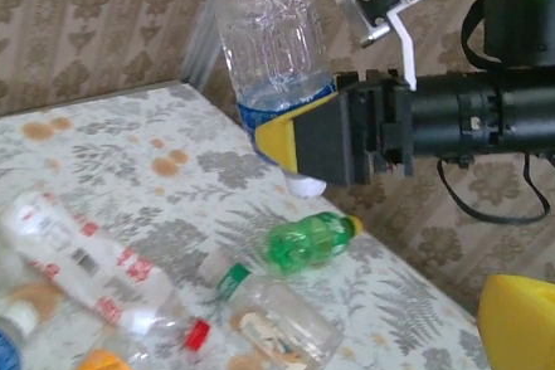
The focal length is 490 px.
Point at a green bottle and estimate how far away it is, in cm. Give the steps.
Location: (310, 241)
Edges: (304, 216), (320, 263)
Apparent span = sqrt((320 - 304)**2 + (263 - 216)**2) = 50 px
Physical span ~ 6.1 cm
Distance from the camera = focal length * physical span / apparent span = 490 * 6.1 / 50 = 59.8 cm
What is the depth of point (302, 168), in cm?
31.0
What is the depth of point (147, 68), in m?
0.891
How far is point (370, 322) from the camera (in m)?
0.605
